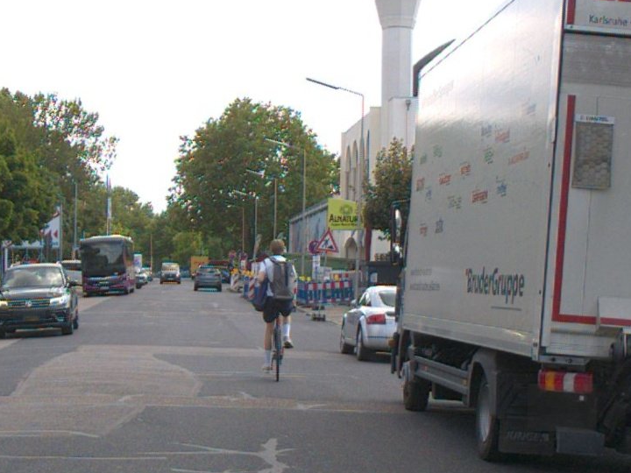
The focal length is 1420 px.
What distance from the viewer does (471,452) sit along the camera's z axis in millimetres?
12382

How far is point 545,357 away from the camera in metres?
9.87

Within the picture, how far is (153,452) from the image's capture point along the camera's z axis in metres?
11.5

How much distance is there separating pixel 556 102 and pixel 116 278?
70.3 m

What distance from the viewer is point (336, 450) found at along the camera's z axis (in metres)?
12.0

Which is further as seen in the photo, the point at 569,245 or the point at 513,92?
the point at 513,92

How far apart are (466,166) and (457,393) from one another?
277 cm

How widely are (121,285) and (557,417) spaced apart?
7008 centimetres

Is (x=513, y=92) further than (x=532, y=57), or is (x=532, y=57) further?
(x=513, y=92)

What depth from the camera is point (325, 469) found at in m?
10.8

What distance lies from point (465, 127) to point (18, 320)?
69.0 ft

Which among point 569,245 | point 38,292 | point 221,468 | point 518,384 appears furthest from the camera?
point 38,292

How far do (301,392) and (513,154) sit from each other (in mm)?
7019

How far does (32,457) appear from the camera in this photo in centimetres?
1112

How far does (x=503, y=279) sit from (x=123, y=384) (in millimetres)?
7736

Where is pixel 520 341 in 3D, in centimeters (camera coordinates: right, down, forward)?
(149, 73, 1047)

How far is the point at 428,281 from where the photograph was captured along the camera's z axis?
1459 centimetres

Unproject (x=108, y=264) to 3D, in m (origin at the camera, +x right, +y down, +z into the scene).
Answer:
(-11.68, 1.51, 79.05)

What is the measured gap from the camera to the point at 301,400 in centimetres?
1639

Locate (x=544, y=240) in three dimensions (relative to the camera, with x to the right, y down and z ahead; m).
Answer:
(1.60, 0.03, 10.03)

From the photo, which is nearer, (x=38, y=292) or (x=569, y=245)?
(x=569, y=245)

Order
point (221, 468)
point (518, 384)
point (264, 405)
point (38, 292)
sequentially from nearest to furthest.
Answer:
point (221, 468) < point (518, 384) < point (264, 405) < point (38, 292)

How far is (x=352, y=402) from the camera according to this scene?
16.5 m
